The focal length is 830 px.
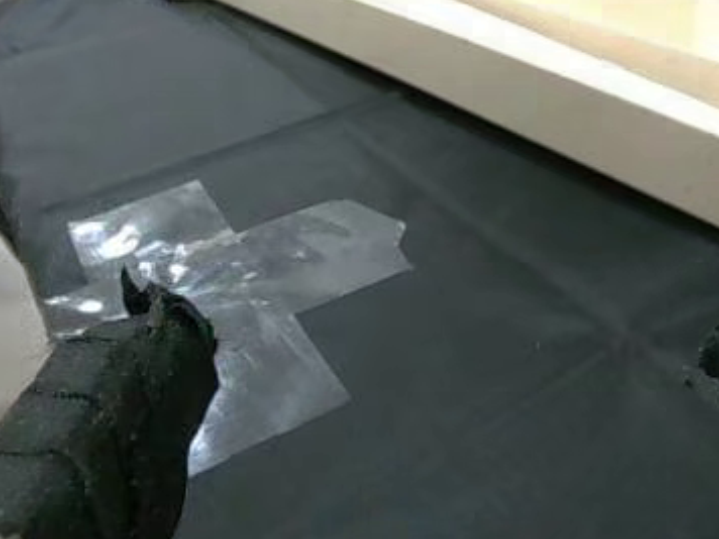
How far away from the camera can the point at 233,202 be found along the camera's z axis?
1.092ft

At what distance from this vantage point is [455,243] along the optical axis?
29.5cm

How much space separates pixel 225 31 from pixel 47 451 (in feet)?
1.48

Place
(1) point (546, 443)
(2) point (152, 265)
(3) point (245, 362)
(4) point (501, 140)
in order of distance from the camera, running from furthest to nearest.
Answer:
(4) point (501, 140) → (2) point (152, 265) → (3) point (245, 362) → (1) point (546, 443)

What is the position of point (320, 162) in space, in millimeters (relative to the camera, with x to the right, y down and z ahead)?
(-16, -46, 354)

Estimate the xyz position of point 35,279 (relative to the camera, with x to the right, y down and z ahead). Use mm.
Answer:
(-117, 3, 306)

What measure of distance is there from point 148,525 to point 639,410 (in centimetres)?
16.8

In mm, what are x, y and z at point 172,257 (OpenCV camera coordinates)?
(-68, -5, 306)

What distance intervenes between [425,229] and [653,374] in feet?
0.34

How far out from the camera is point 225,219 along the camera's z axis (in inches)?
12.74

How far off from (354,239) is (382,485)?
0.11 metres

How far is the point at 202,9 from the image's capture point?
0.53 m

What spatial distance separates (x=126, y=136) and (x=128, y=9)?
7.53 inches

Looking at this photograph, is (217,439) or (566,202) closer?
(217,439)

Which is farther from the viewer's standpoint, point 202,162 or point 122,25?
point 122,25

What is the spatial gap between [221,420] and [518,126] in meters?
0.18

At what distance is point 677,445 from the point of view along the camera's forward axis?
212 mm

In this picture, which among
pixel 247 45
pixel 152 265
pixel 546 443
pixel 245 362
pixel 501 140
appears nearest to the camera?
pixel 546 443

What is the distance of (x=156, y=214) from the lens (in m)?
0.33

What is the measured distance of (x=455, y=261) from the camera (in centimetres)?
28.6

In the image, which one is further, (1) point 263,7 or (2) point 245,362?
(1) point 263,7

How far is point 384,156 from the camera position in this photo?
1.152 feet

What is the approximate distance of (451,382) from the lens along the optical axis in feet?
0.79
